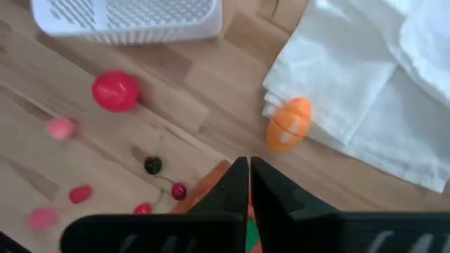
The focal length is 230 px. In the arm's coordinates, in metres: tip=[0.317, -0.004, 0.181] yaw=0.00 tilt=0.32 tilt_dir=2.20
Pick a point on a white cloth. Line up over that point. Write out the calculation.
White cloth: at (382, 121)
Going straight down, the gripper lands at: (266, 125)
Offset right in the image ≈ 0.138 m
Offset up in the image ≈ 0.007 m
Image right, in the arm's axes = (cos(yaw), sin(yaw)) = (cos(0.00), sin(0.00)) = (1.000, 0.000)
Image up, in the arm's axes = (-sin(yaw), cos(yaw)) = (0.000, 1.000)
Move = offset right × image right + offset up × image up = 0.138 × (1.000, 0.000) + 0.007 × (0.000, 1.000) = (0.138, 0.007) m
New position = tip + move = (0.317, -0.004) + (0.138, 0.007) = (0.455, 0.003) m
Length of the move = √(0.138² + 0.007²) = 0.138 m
Lined up already (within 0.02 m)? 0.138 ≥ 0.02, so no
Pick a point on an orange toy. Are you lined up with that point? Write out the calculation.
Orange toy: at (290, 123)
Going straight down, the gripper lands at: (266, 125)
Offset right in the image ≈ 0.027 m
Offset up in the image ≈ 0.007 m
Image right, in the arm's axes = (cos(yaw), sin(yaw)) = (cos(0.00), sin(0.00)) = (1.000, 0.000)
Image up, in the arm's axes = (-sin(yaw), cos(yaw)) = (0.000, 1.000)
Move = offset right × image right + offset up × image up = 0.027 × (1.000, 0.000) + 0.007 × (0.000, 1.000) = (0.027, 0.007) m
New position = tip + move = (0.317, -0.004) + (0.027, 0.007) = (0.344, 0.003) m
Length of the move = √(0.027² + 0.007²) = 0.028 m
Lined up (within 0.02 m)? 0.028 ≥ 0.02, so no
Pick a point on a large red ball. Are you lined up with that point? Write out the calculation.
Large red ball: at (114, 87)
Going straight down, the gripper lands at: (266, 125)
Offset right in the image ≈ -0.184 m
Offset up in the image ≈ 0.049 m
Image right, in the arm's axes = (cos(yaw), sin(yaw)) = (cos(0.00), sin(0.00)) = (1.000, 0.000)
Image up, in the arm's axes = (-sin(yaw), cos(yaw)) = (0.000, 1.000)
Move = offset right × image right + offset up × image up = -0.184 × (1.000, 0.000) + 0.049 × (0.000, 1.000) = (-0.184, 0.049) m
New position = tip + move = (0.317, -0.004) + (-0.184, 0.049) = (0.133, 0.045) m
Length of the move = √((-0.184)² + 0.049²) = 0.190 m
Lined up (within 0.02 m)? 0.190 ≥ 0.02, so no
